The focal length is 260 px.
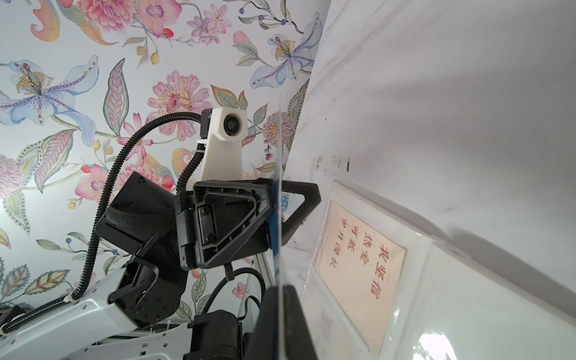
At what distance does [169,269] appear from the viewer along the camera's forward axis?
0.888 feet

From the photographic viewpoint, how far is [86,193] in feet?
1.939

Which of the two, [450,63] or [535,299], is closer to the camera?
[535,299]

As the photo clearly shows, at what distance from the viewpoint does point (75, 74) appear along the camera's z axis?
0.520 metres

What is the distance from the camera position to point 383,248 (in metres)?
0.259

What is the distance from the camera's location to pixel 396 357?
0.227 m

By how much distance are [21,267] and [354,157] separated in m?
0.782

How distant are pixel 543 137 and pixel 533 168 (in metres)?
0.019

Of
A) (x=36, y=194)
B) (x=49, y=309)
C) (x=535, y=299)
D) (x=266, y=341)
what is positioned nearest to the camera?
(x=266, y=341)

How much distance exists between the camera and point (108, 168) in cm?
58.9

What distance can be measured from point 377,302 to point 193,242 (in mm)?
177

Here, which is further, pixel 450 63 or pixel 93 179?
pixel 93 179

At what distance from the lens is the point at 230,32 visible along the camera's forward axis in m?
0.580

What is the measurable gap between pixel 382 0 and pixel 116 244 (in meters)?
0.444

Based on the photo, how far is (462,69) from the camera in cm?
22.3

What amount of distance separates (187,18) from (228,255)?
1.844ft

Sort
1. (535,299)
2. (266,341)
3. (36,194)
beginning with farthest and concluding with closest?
(36,194) → (535,299) → (266,341)

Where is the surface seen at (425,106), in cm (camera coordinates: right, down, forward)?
(13.6, -6.9, 25.5)

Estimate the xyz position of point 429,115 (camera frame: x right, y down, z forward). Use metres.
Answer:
(0.135, -0.059, 0.249)

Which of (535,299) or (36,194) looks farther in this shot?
(36,194)

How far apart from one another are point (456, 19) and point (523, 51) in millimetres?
80

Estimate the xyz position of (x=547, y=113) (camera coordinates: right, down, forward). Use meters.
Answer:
(0.162, -0.039, 0.164)

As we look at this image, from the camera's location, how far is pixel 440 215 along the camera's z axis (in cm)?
22.1
